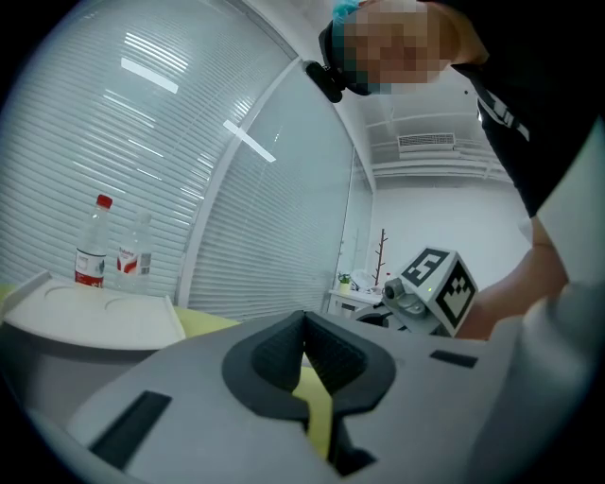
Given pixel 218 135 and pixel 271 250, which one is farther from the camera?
pixel 271 250

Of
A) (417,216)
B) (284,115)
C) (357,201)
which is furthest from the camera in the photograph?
(417,216)

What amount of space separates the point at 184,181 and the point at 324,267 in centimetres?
102.5

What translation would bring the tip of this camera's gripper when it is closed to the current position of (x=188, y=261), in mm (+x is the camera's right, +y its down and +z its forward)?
(-371, 4, 266)

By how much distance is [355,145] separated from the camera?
4.778 feet

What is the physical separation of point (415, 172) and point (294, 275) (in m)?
2.406

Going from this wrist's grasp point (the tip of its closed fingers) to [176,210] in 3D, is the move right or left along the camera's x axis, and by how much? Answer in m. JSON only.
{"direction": "left", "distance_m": 0.401}

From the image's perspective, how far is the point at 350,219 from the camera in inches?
57.82

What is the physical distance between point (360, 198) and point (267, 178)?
1.436 metres

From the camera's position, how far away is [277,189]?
682 mm

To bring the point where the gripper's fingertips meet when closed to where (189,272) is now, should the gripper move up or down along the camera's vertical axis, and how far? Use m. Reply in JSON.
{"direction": "down", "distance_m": 0.041}

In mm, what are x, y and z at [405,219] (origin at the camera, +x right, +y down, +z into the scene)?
(1621, -375, 1989)

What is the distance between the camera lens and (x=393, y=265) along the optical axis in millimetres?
1967

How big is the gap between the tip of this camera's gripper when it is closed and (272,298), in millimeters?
669

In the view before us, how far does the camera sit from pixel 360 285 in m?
1.451

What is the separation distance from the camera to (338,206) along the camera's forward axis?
124.4 centimetres

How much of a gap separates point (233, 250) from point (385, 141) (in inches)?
116.24

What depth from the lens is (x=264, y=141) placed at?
578 mm

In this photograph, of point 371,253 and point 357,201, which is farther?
point 371,253

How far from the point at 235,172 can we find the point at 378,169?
2423mm

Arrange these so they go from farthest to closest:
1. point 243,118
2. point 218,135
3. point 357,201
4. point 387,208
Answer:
point 387,208 > point 357,201 > point 243,118 > point 218,135

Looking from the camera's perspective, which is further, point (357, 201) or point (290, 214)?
point (357, 201)

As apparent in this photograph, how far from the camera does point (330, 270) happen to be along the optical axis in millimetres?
1207

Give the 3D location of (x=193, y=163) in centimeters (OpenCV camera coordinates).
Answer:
(-36.4, -26.4, 36.3)

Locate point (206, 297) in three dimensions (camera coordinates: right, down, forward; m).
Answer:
(-0.355, 0.198, 0.444)

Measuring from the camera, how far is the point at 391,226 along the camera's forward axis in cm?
209.4

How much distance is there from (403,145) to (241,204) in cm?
255.3
